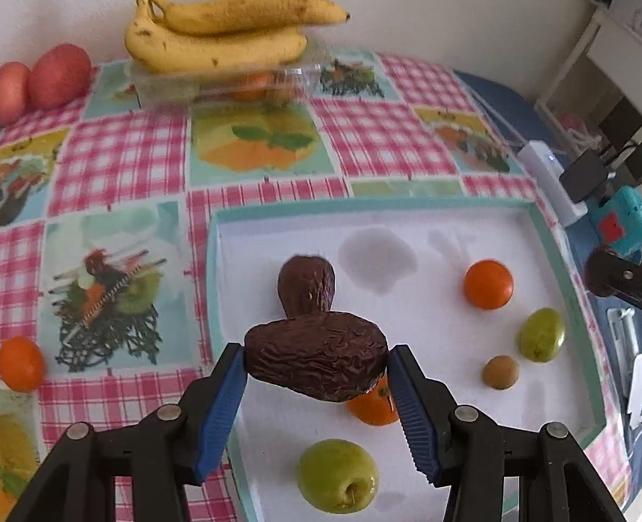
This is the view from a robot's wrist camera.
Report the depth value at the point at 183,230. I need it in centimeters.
approx. 21.1cm
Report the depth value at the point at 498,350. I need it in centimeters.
approx. 21.8cm
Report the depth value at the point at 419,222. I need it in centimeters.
approx. 25.3cm
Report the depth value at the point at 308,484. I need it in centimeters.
approx. 12.4cm
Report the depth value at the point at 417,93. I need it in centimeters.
approx. 36.4cm
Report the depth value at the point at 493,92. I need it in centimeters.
approx. 44.1cm
